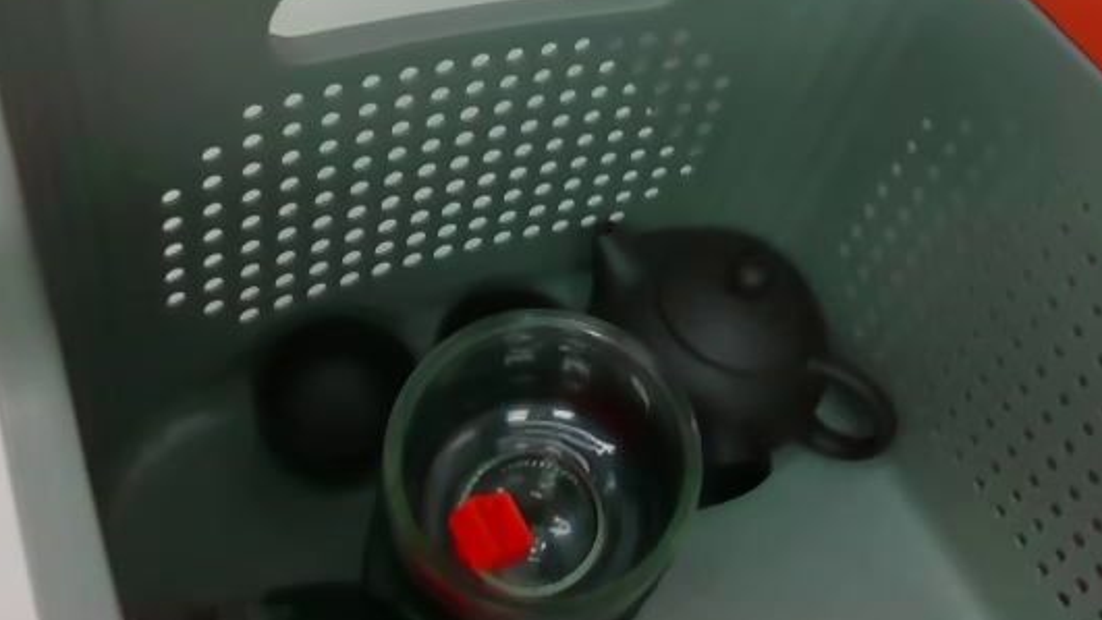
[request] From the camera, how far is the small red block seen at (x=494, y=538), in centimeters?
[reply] 34.0 cm
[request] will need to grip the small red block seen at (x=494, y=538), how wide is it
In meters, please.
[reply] 0.018 m
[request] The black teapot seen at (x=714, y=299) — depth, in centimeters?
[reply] 38.7 cm
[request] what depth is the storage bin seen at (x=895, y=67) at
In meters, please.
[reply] 0.371 m
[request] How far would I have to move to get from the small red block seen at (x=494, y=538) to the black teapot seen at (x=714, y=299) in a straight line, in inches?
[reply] 3.8 in
